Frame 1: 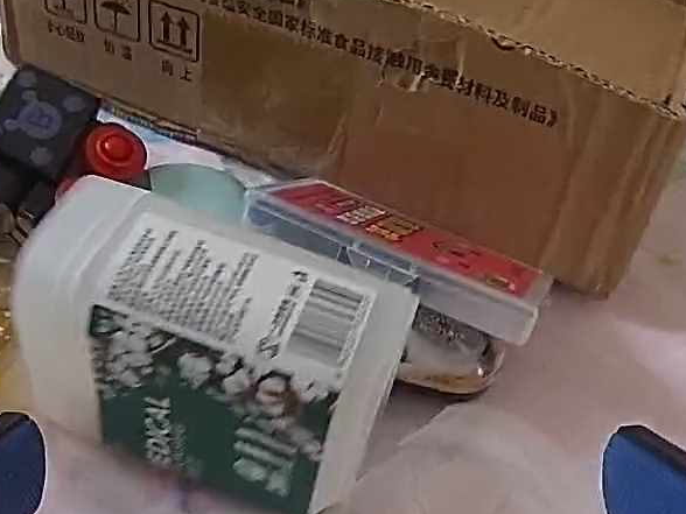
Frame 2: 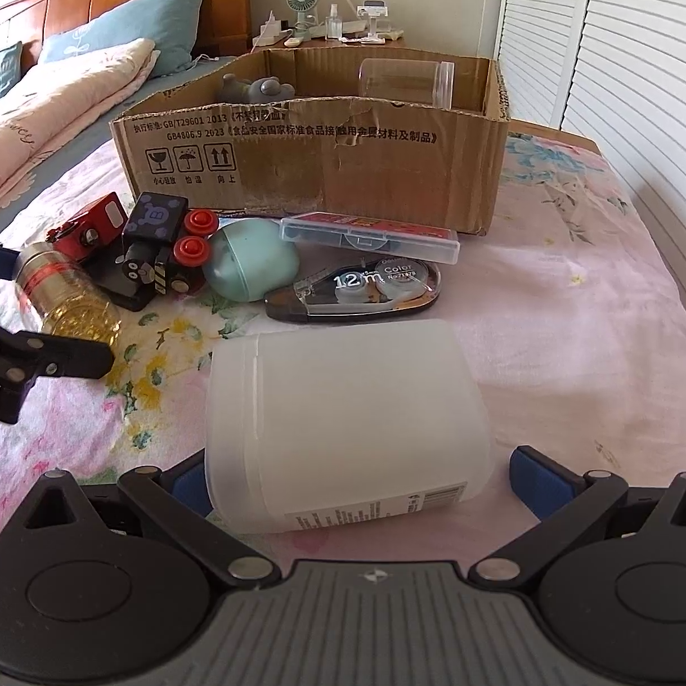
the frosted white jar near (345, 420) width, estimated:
3.3 inches
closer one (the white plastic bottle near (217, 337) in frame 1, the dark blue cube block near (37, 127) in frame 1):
The white plastic bottle
